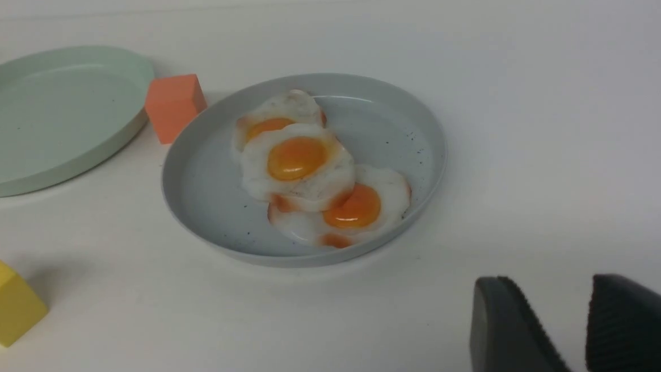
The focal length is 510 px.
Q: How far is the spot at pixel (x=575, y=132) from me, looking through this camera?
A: ~14.1 in
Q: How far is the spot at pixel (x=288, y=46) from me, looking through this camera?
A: ~19.4 in
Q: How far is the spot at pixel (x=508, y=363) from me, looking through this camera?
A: ~3.2 in
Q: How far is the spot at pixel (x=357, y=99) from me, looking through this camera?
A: ~15.7 in
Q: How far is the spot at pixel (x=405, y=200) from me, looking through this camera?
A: ~12.2 in
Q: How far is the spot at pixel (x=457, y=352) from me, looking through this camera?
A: ~9.8 in
